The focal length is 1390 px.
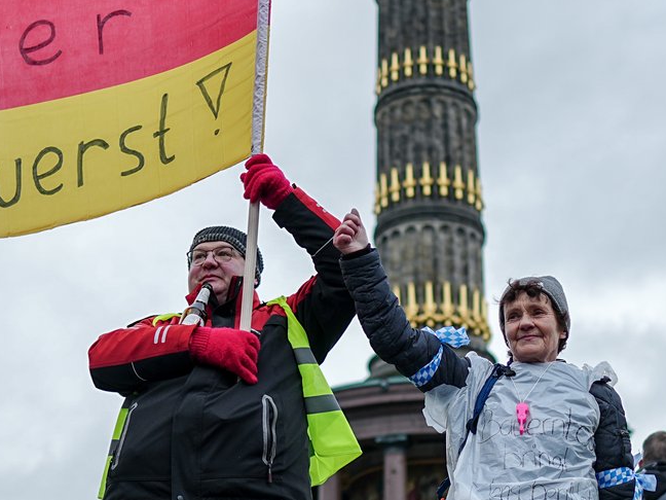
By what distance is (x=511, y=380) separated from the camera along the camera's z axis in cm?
421

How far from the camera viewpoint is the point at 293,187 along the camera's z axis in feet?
14.1

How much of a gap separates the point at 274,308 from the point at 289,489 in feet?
2.08

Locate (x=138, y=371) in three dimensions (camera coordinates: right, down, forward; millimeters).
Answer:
(-589, 371, 4198)

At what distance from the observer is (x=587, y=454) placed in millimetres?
4066

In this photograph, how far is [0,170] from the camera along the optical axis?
16.1 feet

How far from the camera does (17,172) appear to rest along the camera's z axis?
4884mm

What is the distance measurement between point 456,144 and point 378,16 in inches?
169

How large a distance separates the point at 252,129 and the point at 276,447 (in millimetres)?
1173

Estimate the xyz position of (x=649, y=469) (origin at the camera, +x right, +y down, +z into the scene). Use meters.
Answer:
(1.62, 1.12, 6.99)

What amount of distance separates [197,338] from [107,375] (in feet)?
1.31

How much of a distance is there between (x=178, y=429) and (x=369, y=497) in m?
25.7

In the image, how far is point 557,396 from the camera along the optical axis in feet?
13.6

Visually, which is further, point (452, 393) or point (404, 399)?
point (404, 399)

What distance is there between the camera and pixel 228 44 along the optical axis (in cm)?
489

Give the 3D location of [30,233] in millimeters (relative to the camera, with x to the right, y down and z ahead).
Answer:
(-1029, -53, 4769)

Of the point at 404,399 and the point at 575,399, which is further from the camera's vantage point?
the point at 404,399

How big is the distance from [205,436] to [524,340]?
1062 mm

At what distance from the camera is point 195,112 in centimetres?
479

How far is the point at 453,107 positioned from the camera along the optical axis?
3319cm
